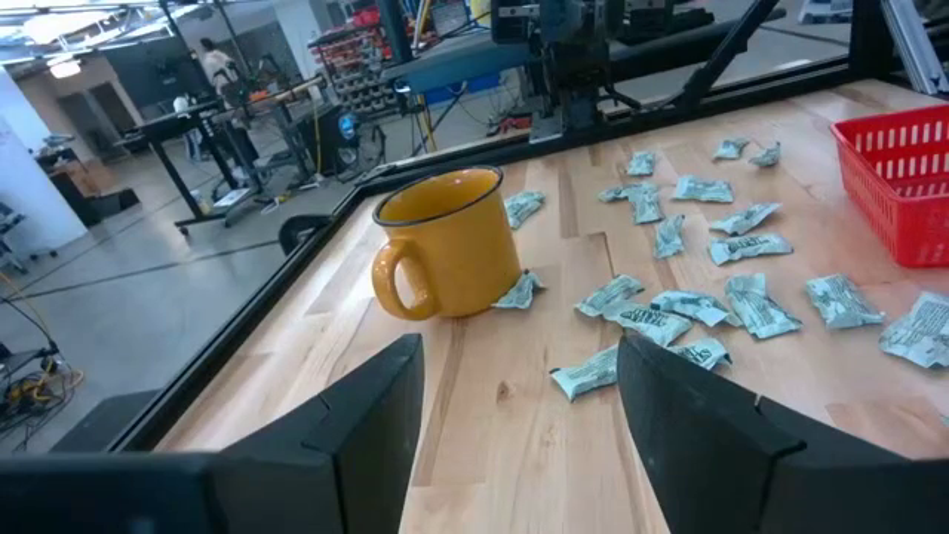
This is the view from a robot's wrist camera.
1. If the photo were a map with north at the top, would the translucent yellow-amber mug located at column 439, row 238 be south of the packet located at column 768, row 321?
No
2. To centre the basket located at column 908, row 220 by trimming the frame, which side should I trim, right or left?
Left
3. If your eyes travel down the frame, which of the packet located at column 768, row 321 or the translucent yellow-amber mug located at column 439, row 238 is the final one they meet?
The packet
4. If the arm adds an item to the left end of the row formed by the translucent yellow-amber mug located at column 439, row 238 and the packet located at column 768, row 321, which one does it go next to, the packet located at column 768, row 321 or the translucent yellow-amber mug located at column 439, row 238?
The translucent yellow-amber mug
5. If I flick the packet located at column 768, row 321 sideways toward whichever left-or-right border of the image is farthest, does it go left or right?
Left
